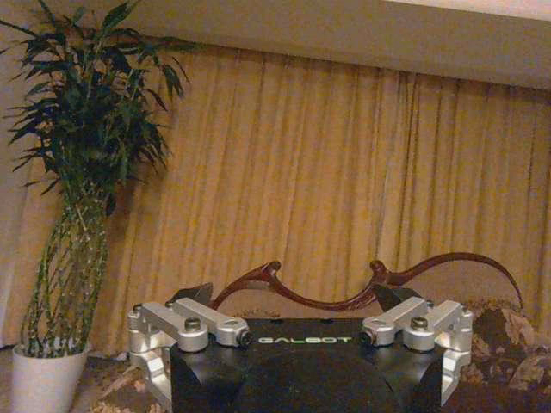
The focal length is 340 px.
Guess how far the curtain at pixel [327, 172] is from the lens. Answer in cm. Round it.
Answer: 241 cm.
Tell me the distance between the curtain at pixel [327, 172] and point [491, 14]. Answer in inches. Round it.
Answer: 49 in.
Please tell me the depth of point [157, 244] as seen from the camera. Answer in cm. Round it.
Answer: 235 cm.
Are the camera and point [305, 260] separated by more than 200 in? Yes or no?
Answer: No.
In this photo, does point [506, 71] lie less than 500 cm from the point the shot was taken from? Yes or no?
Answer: Yes.
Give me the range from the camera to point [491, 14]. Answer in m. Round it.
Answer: 1.69 m.
